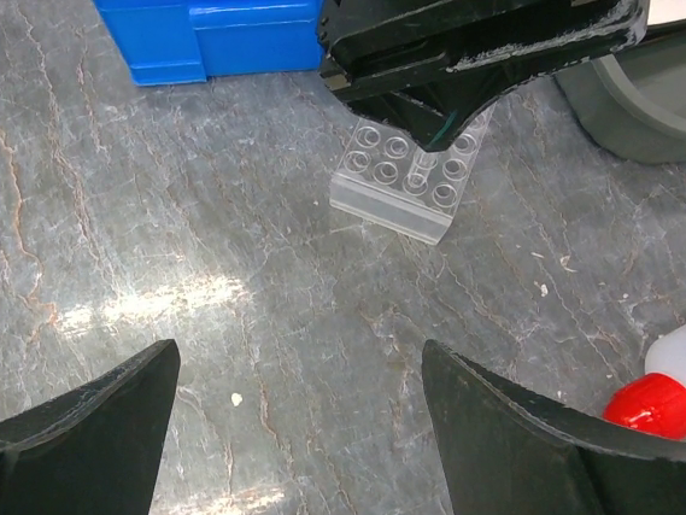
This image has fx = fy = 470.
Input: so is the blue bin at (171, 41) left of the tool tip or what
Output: yep
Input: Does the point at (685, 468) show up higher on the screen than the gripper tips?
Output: nope
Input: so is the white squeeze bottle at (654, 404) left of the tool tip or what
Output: nope
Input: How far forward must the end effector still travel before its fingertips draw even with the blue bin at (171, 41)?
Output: 23.4 centimetres
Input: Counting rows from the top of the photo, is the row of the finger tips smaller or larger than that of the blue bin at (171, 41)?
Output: larger
